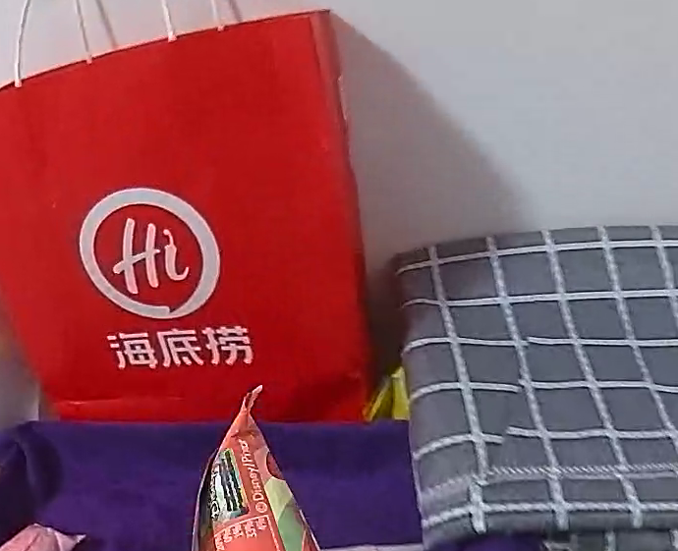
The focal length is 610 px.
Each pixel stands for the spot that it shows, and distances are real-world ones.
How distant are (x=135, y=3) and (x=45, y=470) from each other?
33.3 centimetres

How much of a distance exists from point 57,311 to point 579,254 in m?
0.357

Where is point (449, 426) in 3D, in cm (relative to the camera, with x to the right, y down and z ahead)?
(6.1, 8.0, 31.9)

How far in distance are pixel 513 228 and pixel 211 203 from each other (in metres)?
0.229

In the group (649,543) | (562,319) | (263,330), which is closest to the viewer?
(649,543)

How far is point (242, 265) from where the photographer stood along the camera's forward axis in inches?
13.18

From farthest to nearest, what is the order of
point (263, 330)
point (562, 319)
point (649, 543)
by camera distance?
point (562, 319) > point (263, 330) > point (649, 543)

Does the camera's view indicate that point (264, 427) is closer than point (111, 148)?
No

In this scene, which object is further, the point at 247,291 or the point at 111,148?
the point at 247,291

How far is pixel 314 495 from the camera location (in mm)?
349

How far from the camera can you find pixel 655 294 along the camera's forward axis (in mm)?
392

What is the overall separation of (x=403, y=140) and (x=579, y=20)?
154 millimetres

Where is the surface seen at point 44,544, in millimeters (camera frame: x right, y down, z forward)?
(-176, 154, 304)

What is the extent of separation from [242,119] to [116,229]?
0.317ft

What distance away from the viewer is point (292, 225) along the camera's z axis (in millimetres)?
325

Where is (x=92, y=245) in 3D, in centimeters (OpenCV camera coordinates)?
(-14.0, -2.3, 33.3)

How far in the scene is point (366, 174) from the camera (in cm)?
42.9

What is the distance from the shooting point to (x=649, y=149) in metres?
0.401

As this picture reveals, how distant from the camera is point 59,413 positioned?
1.318 feet

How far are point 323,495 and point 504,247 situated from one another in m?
0.216

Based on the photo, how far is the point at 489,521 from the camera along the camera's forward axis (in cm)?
27.0

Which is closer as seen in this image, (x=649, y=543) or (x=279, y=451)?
(x=649, y=543)

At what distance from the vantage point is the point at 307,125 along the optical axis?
30.1 cm
